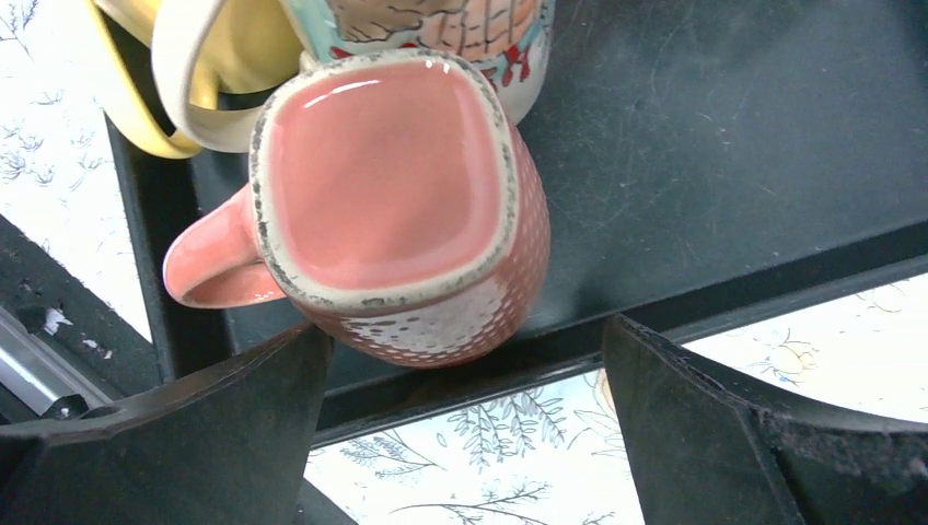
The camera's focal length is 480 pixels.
1. For the black tray @ (723, 128) to end up at the salmon mug @ (381, 224), does it shift right or left?
Options: right | left
left
2. Which side is the black tray @ (723, 128) on compared to the yellow mug @ (250, 57) in the image, right or left?
Options: right | left
right
3. To reach where the black tray @ (723, 128) sits, must the salmon mug @ (381, 224) move closer to the camera or farther from the camera?
Options: farther | closer
farther
4. If the black tray @ (723, 128) were slid to the salmon mug @ (381, 224), which way would it move in the image, down or up?
Options: down | up
down
5. The salmon mug @ (381, 224) doesn't move, so does the yellow mug @ (250, 57) have to travel farther from the camera or closer to the camera to get to it?
Options: closer | farther
closer
